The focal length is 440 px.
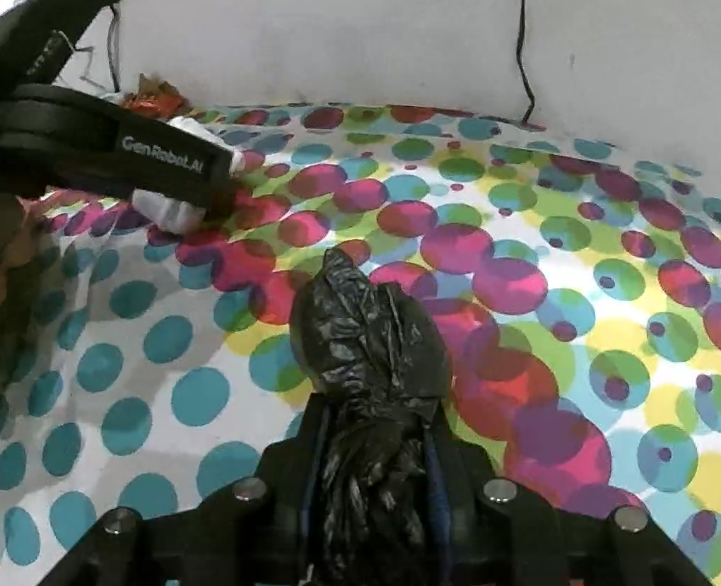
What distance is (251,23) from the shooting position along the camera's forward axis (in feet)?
0.869

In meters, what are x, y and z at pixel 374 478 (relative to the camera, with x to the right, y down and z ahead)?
(0.003, 0.038, 0.084)

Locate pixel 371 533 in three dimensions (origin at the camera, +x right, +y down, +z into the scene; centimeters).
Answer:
(0.2, 4.8, 7.7)

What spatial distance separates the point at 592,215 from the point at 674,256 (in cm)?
4.6

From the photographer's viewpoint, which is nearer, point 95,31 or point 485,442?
point 485,442

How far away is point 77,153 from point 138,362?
9.5 cm

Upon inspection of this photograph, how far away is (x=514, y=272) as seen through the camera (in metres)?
0.170

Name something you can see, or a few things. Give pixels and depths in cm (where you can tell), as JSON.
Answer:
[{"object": "black cable", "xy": [522, 14]}, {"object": "white rolled cloth", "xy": [167, 213], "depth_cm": 19.5}, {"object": "crumpled black plastic bag", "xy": [366, 340], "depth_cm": 11.1}, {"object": "polka-dot sheet", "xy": [627, 340], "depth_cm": 14.1}]

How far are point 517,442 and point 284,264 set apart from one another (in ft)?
0.392

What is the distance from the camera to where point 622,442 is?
0.382 feet

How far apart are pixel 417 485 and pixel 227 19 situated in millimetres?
325

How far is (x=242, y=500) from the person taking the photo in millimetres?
70

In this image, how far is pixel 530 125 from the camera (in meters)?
0.242

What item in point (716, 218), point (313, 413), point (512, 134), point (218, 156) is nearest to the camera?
point (313, 413)

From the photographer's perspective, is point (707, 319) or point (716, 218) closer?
point (707, 319)

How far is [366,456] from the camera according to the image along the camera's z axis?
0.290ft

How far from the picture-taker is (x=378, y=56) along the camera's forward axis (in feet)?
0.830

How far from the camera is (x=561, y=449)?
0.391 ft
